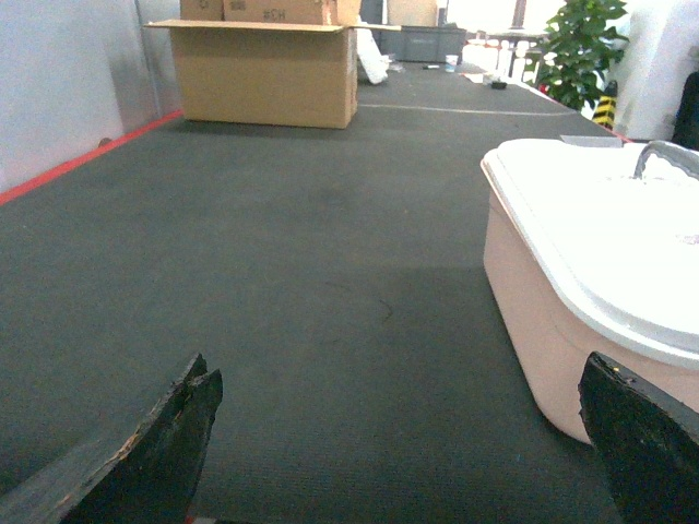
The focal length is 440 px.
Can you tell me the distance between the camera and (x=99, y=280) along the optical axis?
52.4 cm

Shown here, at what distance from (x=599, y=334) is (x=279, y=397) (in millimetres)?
249

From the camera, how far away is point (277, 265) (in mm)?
563

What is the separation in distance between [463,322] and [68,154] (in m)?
0.908

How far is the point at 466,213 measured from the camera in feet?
2.400

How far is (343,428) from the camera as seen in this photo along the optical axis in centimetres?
35.2

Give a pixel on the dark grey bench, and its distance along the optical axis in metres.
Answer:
(273, 273), 0.547 metres

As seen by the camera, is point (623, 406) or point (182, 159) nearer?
point (623, 406)

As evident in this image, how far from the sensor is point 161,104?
4.203 ft

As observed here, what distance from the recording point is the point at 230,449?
0.335 m

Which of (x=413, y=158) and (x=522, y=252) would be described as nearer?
(x=522, y=252)

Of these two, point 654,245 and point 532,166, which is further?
point 532,166

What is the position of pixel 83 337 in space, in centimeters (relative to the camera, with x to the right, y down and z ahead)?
(-27.3, 6.6, 43.5)

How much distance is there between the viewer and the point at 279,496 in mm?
309

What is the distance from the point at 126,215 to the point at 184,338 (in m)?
0.349

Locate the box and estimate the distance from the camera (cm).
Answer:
(534, 328), 35.6 cm

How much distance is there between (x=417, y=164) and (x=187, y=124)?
0.657 metres

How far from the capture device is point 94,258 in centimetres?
56.9

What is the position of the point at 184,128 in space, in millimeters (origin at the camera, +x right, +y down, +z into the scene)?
(-459, -377, 1154)
